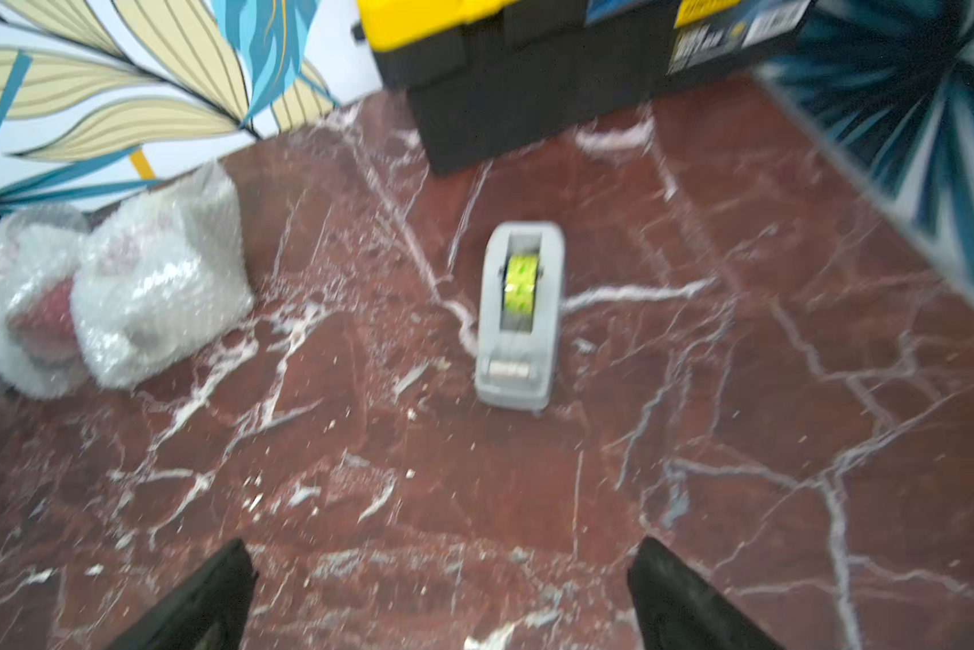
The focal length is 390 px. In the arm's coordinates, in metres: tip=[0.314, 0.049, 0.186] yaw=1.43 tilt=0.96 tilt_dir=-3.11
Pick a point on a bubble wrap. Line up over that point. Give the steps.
Bubble wrap: at (160, 294)
Spot straight below the gripper: (502, 555)
Offset right in the image ≈ -0.239 m
Offset up in the image ≈ 0.160 m
Image right, in the arm's axes = (cos(yaw), sin(yaw)) = (cos(1.43), sin(1.43)) = (0.140, 0.990)
Image up, in the arm's axes = (-sin(yaw), cos(yaw)) = (-0.990, 0.140)
Move = offset right × image right + offset up × image up = -0.239 × (0.140, 0.990) + 0.160 × (-0.990, 0.140) = (-0.192, -0.214) m
Goal = tip + move = (0.314, 0.049) + (-0.192, -0.214) = (0.122, -0.165) m
Distance to move = √((-0.192)² + (-0.214)²) = 0.288 m
Lined up before the move (within 0.02 m)? 0.288 ≥ 0.02, so no
